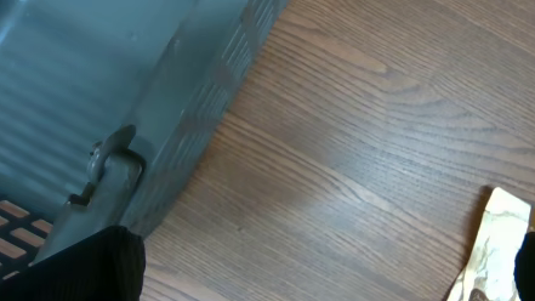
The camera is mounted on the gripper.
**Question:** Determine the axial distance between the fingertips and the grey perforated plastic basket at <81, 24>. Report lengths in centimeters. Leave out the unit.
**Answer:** 32.2

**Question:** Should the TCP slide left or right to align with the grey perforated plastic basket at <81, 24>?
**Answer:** left

